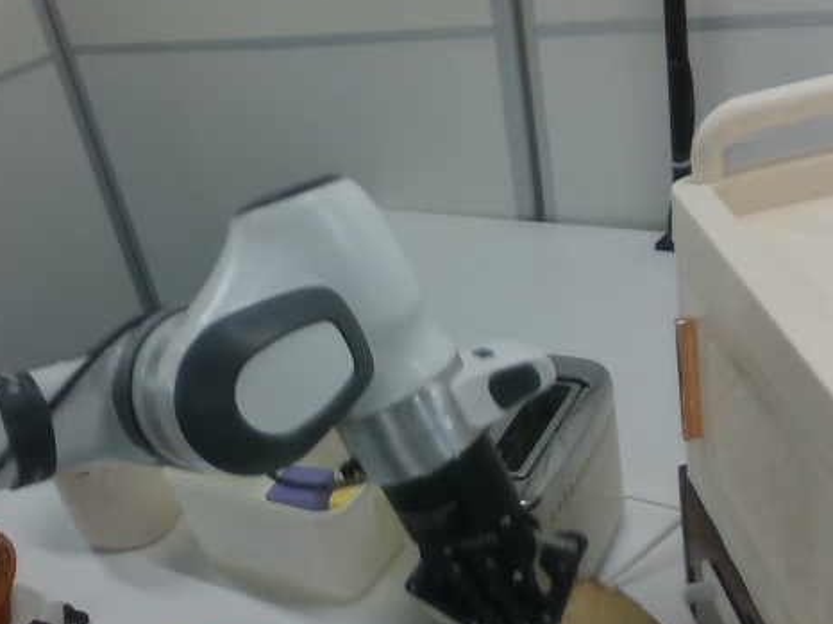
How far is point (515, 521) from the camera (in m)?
0.656
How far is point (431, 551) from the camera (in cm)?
66.0
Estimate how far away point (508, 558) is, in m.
0.669
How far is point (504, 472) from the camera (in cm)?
66.1
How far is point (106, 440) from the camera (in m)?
0.643
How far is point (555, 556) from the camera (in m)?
0.661
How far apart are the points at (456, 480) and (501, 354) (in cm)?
7.9
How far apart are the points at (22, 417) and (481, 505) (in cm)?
27.0
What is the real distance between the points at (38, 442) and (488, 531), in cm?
26.8
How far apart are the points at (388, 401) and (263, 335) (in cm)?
9.5
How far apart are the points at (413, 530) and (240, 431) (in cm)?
15.8
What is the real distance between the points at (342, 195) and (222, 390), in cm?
13.0
